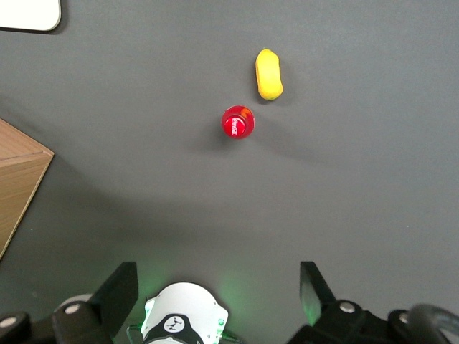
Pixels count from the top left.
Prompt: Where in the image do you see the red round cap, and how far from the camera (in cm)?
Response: [237, 122], 35 cm

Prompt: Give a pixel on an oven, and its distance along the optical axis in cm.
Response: Not in this picture

